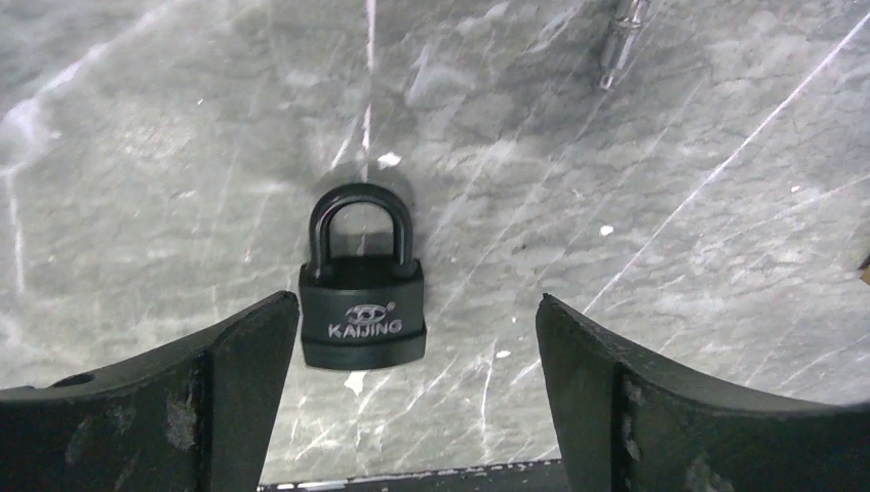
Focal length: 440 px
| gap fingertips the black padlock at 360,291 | 4.1 centimetres |
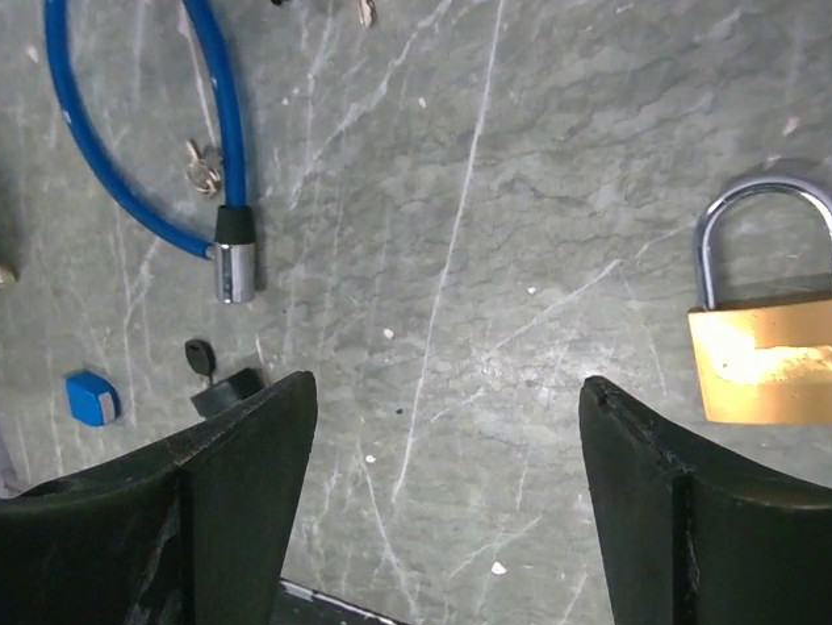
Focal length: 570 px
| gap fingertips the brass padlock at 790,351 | 15.0 centimetres |
